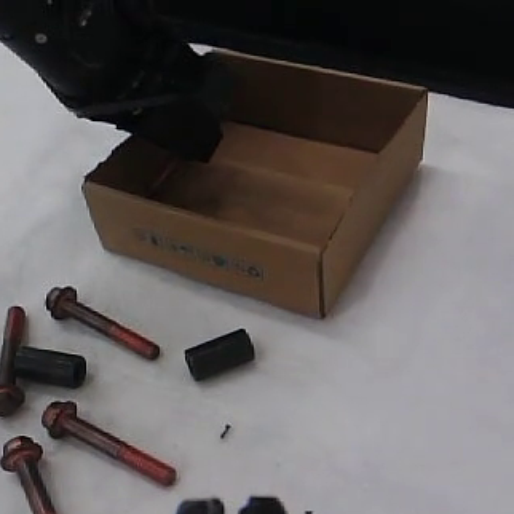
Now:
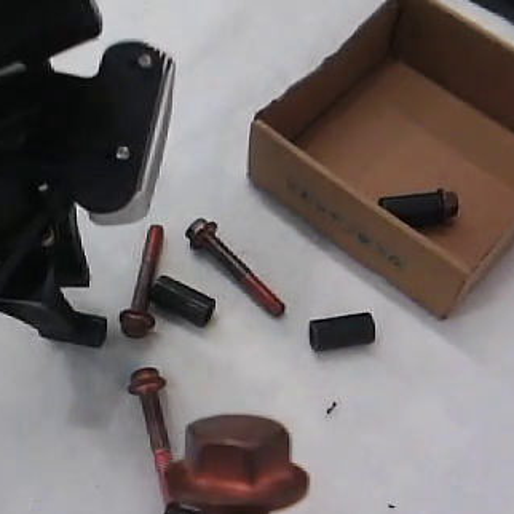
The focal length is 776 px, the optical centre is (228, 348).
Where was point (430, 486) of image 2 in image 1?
[346, 481]
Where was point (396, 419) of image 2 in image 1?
[296, 425]
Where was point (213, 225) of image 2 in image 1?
[70, 291]
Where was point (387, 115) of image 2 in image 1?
[227, 164]
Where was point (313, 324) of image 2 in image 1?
[188, 354]
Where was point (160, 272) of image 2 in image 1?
[23, 346]
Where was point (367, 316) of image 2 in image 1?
[242, 333]
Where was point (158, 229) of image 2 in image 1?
[17, 309]
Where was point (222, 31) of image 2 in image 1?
[60, 137]
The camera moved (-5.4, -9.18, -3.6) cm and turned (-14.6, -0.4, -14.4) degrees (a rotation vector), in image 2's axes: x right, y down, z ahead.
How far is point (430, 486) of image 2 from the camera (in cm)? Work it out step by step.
Match in image 1: (346, 481)
Lens distortion: small
Without the rotation = (346, 481) rotated by (14.6, 0.4, 14.4) degrees = (338, 309)
Parallax in y = 309 - 486 = -177 px
Pixels from centre = 309 - 348 = -39 px
Depth = (focal length * move down - pixels from centre * move ahead) / parallax = (776 * (-9.18) - (-39) * (-3.6)) / (-177) = (-7123.68 - 140.4) / (-177) = -7264.08 / (-177) = 41.0 cm
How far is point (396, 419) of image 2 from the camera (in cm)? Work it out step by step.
Match in image 1: (296, 425)
Lens distortion: small
Without the rotation = (296, 425) rotated by (14.6, 0.4, 14.4) degrees = (305, 244)
Parallax in y = 244 - 419 = -175 px
Pixels from centre = 244 - 348 = -104 px
Depth = (focal length * move down - pixels from centre * move ahead) / parallax = (776 * (-9.18) - (-104) * (-3.6)) / (-175) = (-7123.68 - 374.4) / (-175) = -7498.08 / (-175) = 42.8 cm
